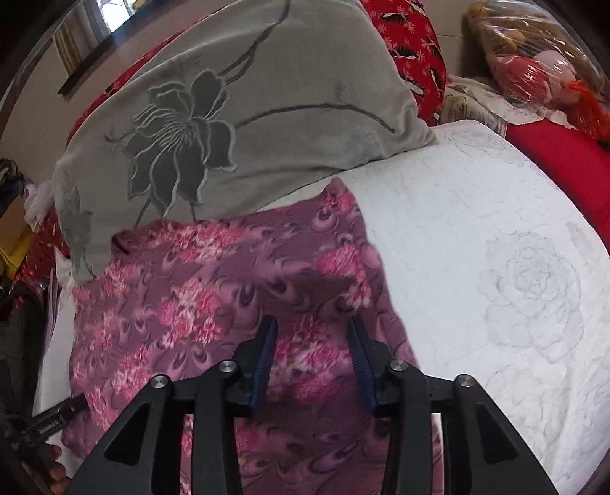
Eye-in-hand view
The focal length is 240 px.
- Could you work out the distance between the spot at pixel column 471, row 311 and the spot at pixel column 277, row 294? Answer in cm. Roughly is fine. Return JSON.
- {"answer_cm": 14}
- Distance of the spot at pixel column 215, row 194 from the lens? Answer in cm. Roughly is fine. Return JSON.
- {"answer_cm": 24}
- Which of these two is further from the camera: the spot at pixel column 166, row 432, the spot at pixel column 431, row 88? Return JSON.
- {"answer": "spot at pixel column 431, row 88"}
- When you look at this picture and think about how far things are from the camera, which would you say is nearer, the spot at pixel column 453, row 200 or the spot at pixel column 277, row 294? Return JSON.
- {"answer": "spot at pixel column 277, row 294"}
